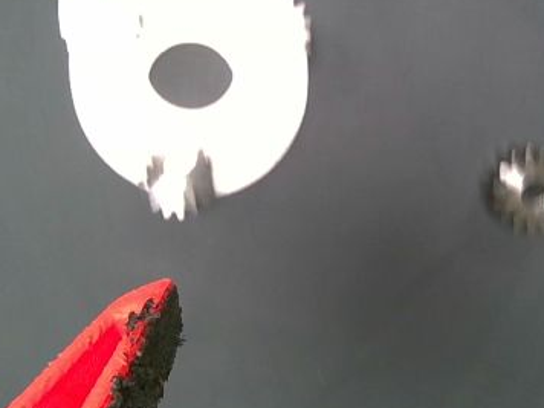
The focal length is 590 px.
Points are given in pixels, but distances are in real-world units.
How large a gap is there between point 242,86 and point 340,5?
0.254ft

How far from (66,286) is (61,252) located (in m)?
0.021

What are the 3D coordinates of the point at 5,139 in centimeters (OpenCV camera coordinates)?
(-15.5, -3.9, 36.5)

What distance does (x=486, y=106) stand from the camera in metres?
0.360

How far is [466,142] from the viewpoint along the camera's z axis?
0.364 meters

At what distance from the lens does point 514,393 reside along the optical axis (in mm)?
403

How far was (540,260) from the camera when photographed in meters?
0.383

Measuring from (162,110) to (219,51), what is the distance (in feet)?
0.159

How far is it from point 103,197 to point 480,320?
25.6 cm

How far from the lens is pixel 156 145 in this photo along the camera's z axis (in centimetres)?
36.0

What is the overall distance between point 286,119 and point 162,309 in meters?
0.273

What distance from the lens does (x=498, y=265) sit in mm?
383

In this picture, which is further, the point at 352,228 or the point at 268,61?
the point at 352,228

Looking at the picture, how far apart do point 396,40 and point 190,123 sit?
13.6 cm

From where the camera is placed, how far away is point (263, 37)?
1.129 feet

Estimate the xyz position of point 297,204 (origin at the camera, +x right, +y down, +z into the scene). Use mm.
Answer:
(16, 0, 373)

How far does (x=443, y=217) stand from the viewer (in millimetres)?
376

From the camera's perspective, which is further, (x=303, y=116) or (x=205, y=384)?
(x=205, y=384)

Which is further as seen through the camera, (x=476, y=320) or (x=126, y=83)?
(x=476, y=320)

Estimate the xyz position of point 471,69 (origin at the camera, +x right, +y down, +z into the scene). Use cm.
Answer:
(12.6, -8.5, 35.5)

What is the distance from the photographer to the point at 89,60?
0.349m
